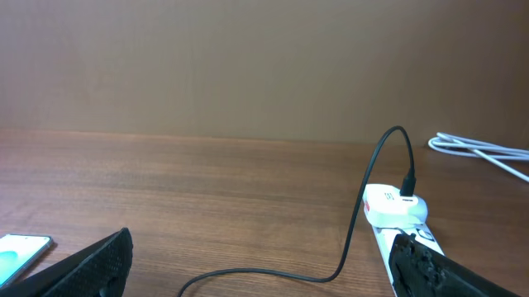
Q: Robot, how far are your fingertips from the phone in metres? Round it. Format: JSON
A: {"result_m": 0.38}
